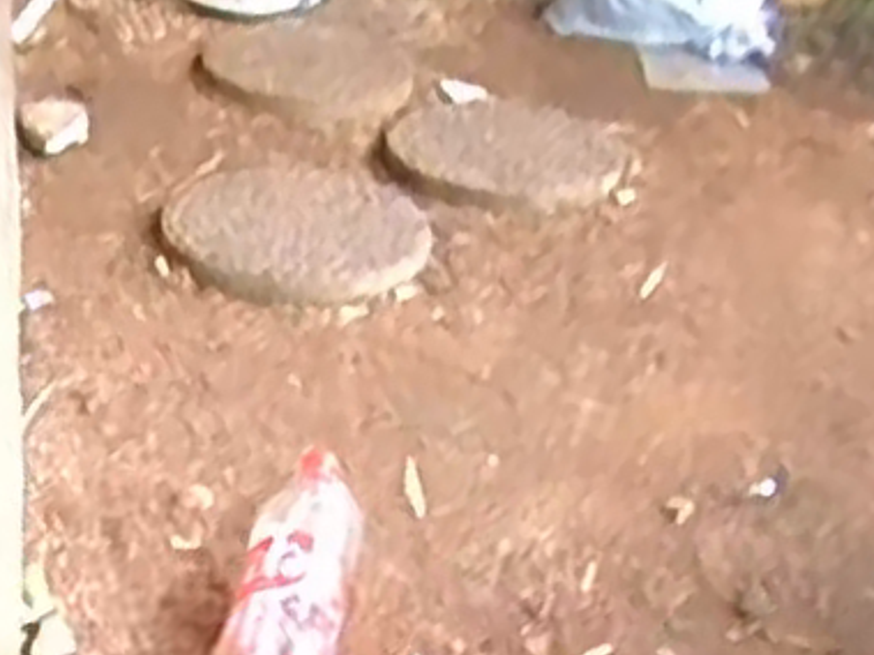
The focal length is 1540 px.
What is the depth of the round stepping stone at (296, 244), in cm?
173.3
